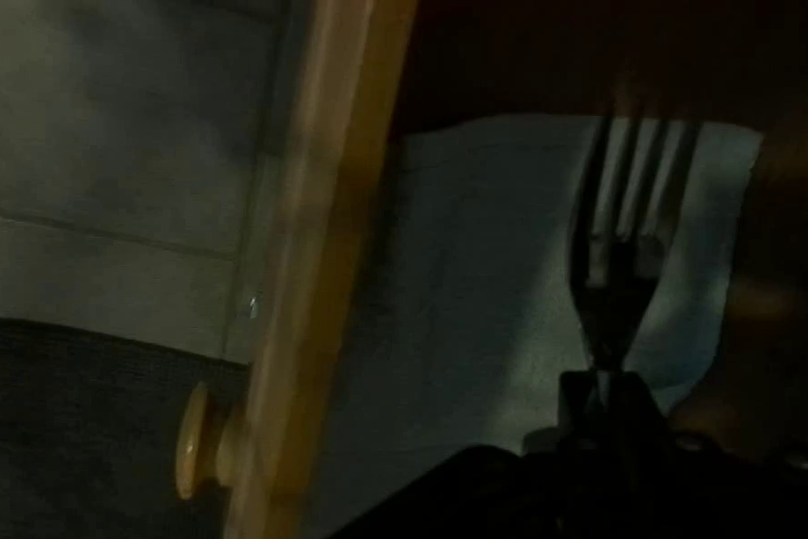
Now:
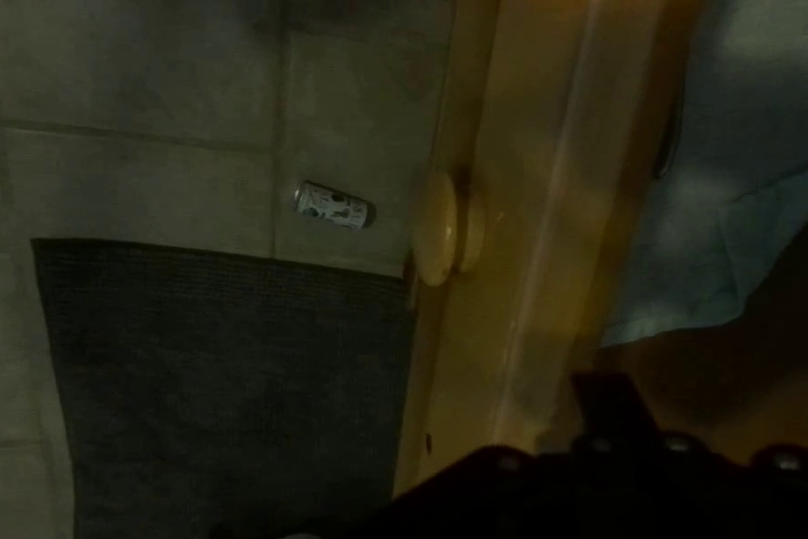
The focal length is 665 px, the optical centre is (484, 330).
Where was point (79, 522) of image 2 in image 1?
out of view
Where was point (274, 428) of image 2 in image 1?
[201, 526]
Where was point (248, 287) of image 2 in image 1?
[193, 384]
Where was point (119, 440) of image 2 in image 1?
[38, 521]
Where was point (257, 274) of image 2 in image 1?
[203, 373]
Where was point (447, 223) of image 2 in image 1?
[189, 438]
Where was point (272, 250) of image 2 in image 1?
[221, 351]
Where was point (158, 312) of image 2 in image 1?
[99, 399]
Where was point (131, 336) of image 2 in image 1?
[68, 419]
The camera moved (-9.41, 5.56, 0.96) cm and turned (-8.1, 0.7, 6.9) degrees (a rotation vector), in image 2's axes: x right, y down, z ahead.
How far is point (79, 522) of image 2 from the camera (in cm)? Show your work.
Same point in image 1: out of view, so can't triangulate
Depth by eye ≈ 109.8 cm
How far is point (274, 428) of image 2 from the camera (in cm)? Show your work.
Same point in image 1: (201, 526)
Lens distortion: small
Without the rotation = (201, 526) rotated by (8.1, -0.7, -6.9) degrees = (221, 460)
Disparity in x = 221 − 274 = -53 px
Pixels from centre = 221 − 484 = -263 px
Depth = (focal length × move right − pixels from centre × move ahead) / disparity = (665 × (-9.41) − (-263) × 0.96) / (-53) = (-6257.65 − (-252.48)) / (-53) = -6005.17 / (-53) = 113.3 cm
